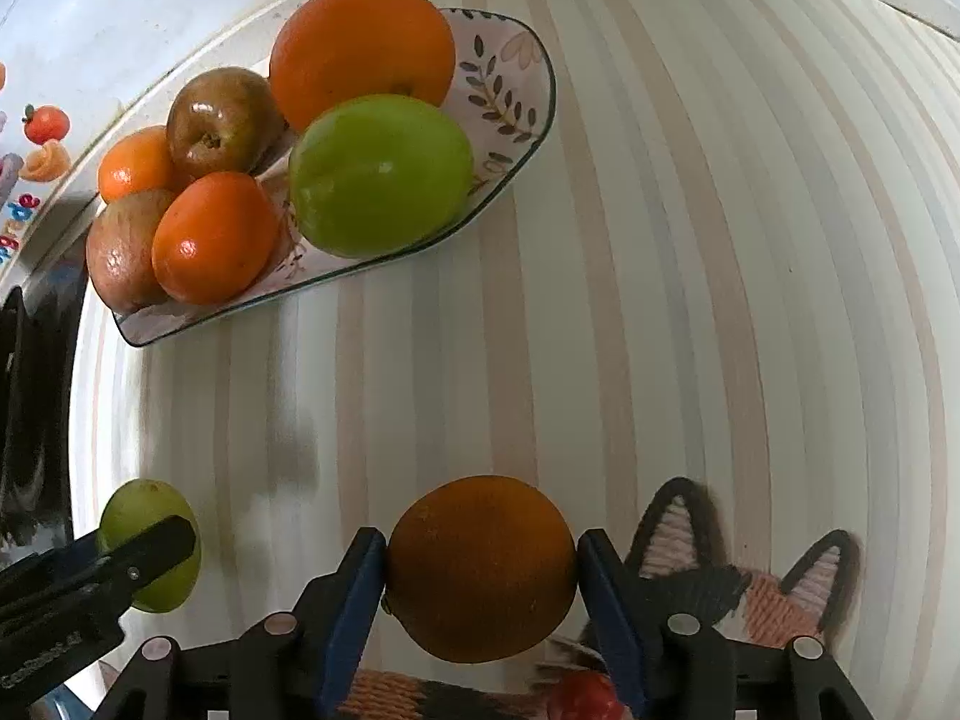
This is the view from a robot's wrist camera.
breadth of the orange:
1.8 inches.
the plate camera range:
5.6 inches.
closest to lens, the orange or the desk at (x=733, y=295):
The orange.
